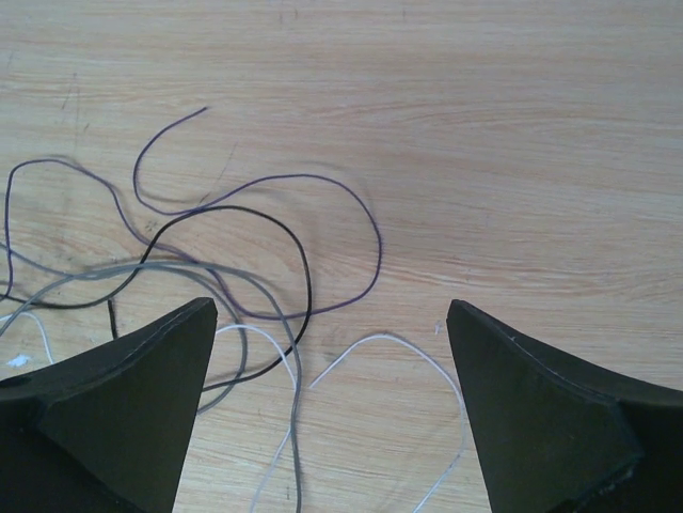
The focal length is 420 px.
<question>how far away is the spot at pixel [321, 100] from the camera in this shot
(Unit: centimetres) Return JSON.</question>
<answer>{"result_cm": 32.4}</answer>
<question>What distance is there between the spot at pixel [640, 490] and the spot at pixel [95, 51]? (Unit: centimetres) Return JSON.</question>
<answer>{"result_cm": 42.9}</answer>
<question>Identify the one closer to the camera: the spot at pixel [640, 490] or the spot at pixel [42, 265]. Return JSON.</question>
<answer>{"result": "spot at pixel [640, 490]"}</answer>
<question>Which one is closer to the lens, the spot at pixel [43, 100] or the spot at pixel [437, 471], in this image? Return JSON.</question>
<answer>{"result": "spot at pixel [437, 471]"}</answer>
